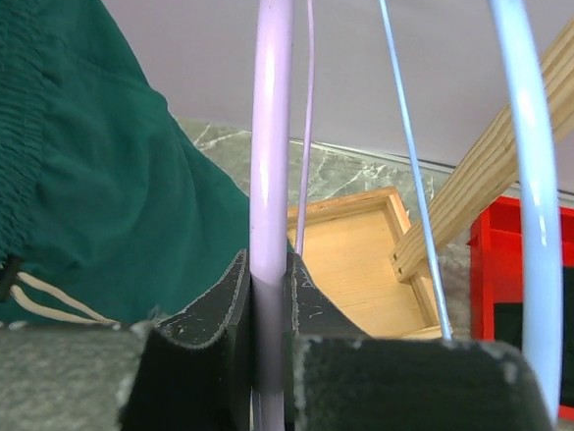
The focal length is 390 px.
1. i need the depth for the dark green drawstring shorts at (84,193)
Answer in mm. Format: JSON
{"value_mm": 282}
2. Compute the norm of the vector from the dark green drawstring shorts at (84,193) to the spot at pixel (172,195). Answer in mm. Format: JSON
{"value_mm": 134}
3. From the camera's viewpoint, is the spot at pixel (401,43) closer in than the spot at pixel (422,115)? Format: JSON
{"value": true}
4. is the spot at pixel (43,174) further away than 500 mm from cam
Format: JSON
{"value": false}
